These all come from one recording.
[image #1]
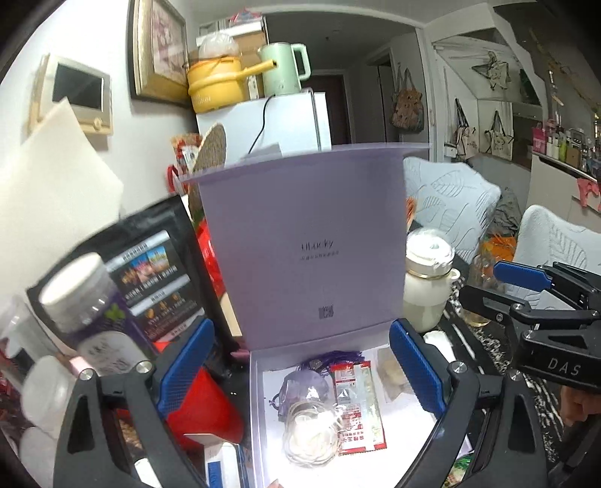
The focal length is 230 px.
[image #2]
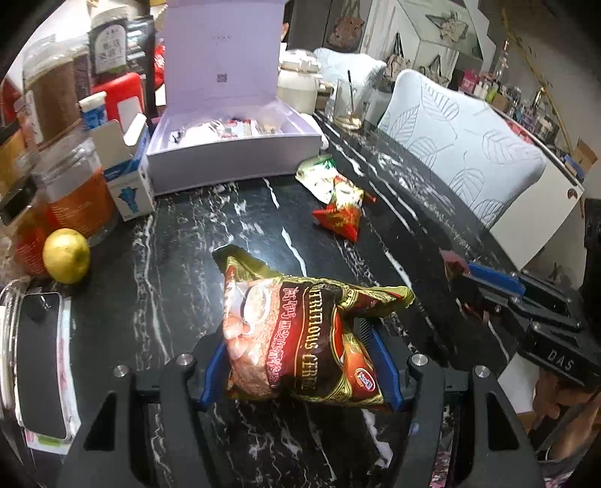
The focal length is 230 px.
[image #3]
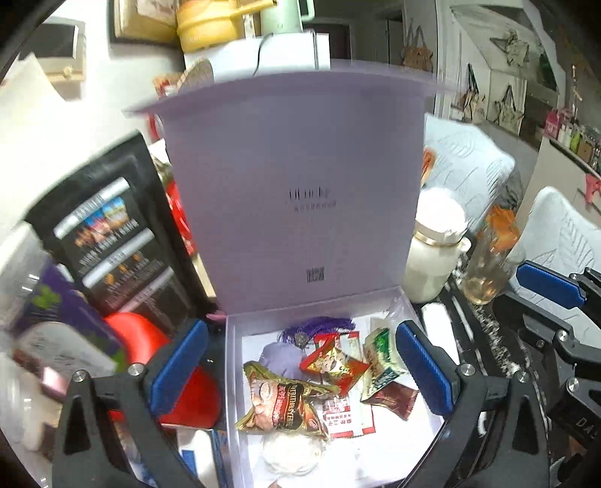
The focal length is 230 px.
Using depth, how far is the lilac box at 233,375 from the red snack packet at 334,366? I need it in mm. 111
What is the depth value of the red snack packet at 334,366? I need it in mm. 221
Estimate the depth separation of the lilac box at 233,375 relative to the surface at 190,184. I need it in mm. 55
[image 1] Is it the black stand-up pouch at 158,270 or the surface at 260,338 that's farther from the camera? surface at 260,338
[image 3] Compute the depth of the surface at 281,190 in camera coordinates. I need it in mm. 184
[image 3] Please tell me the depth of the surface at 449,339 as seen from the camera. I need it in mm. 250
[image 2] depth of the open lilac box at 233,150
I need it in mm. 245
